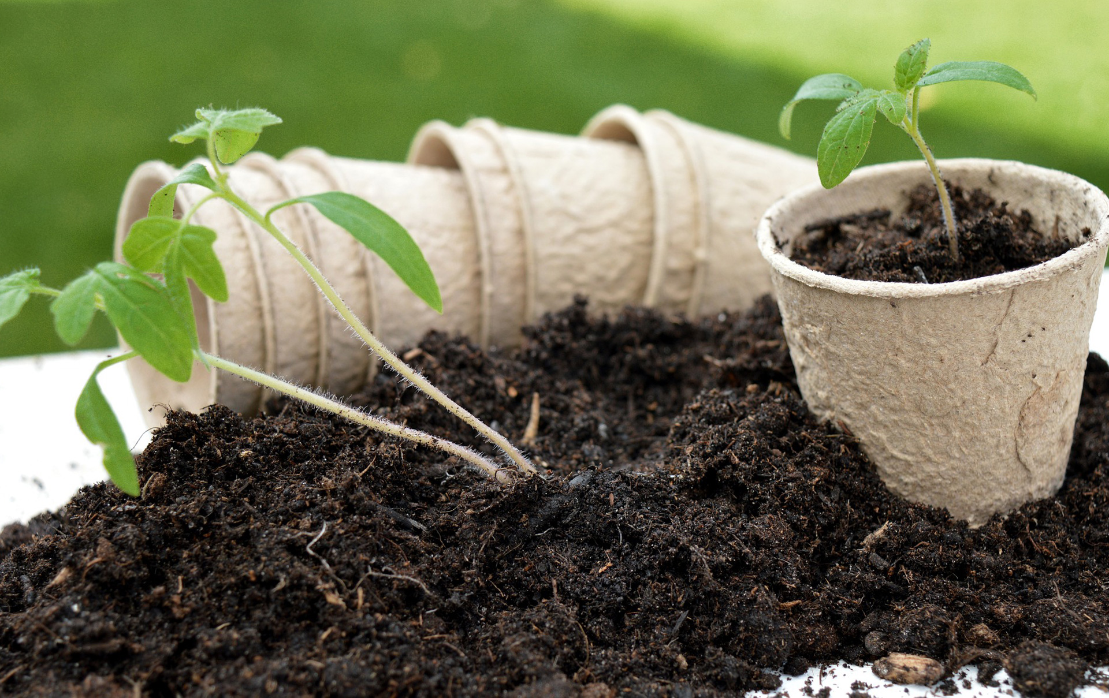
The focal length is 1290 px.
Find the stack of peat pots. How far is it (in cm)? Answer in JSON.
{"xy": [476, 244], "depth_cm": 29.7}
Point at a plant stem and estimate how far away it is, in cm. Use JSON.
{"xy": [374, 340], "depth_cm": 20.4}
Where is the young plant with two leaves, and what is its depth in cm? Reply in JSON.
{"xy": [895, 109], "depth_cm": 20.4}
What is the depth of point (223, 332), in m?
0.269
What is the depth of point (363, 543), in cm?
20.3
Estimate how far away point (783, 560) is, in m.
0.212
